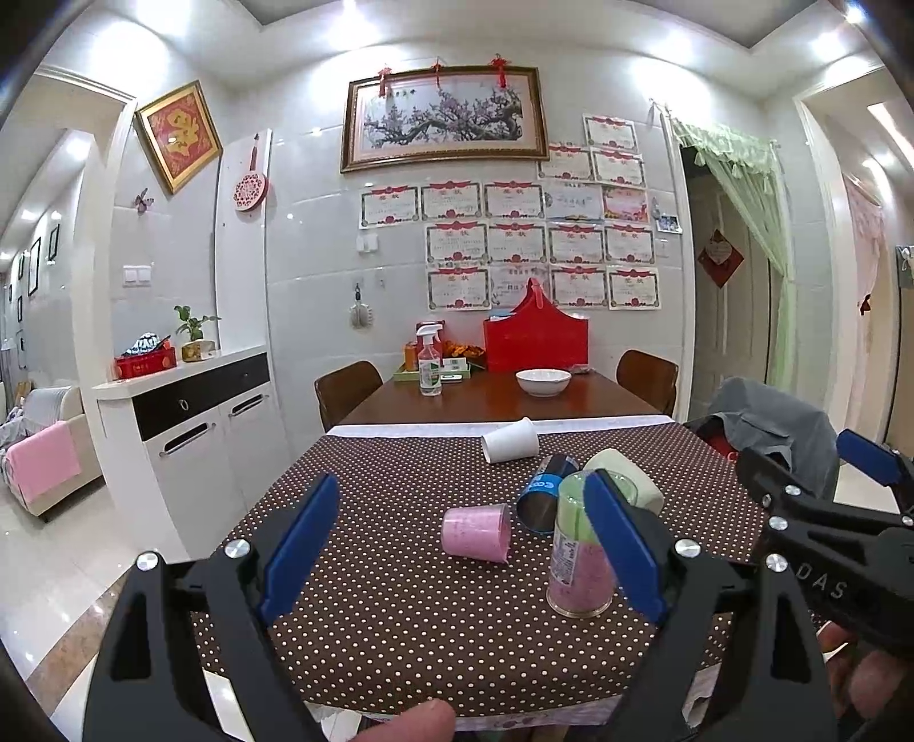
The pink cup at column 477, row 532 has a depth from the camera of 35.2 centimetres.
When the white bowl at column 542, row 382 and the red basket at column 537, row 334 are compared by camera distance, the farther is the red basket.
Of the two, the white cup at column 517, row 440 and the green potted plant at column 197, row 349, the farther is the green potted plant.
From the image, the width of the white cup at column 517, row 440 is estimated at 6.2 centimetres.
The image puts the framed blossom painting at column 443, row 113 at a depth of 132.8 centimetres.
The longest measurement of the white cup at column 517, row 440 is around 9.9 centimetres.
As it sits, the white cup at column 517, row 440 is 6.5 centimetres tall.
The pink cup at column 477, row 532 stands 6.2 centimetres high.
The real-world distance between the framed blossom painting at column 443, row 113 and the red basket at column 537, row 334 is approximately 117.2 centimetres.
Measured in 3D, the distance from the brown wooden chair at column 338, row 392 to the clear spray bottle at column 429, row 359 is 31.9 centimetres.
